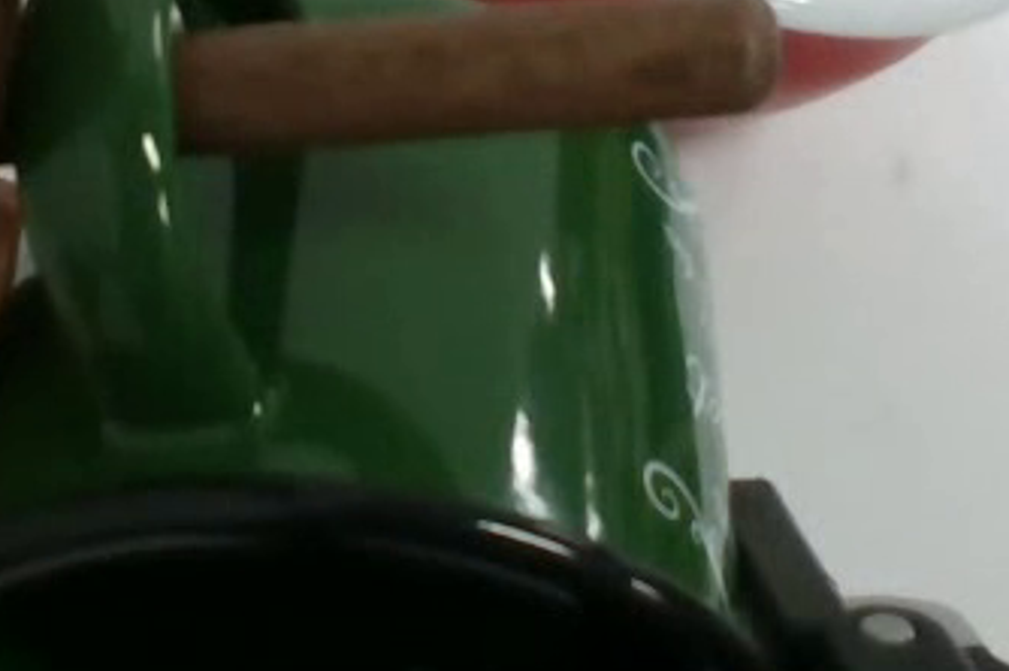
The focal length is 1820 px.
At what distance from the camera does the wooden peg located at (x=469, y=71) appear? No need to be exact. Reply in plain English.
14 cm, roughly.
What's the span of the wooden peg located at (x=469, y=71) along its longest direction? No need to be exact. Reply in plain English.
Probably 5 cm.
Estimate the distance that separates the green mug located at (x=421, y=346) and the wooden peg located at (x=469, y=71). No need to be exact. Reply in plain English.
It comes to 2 cm.
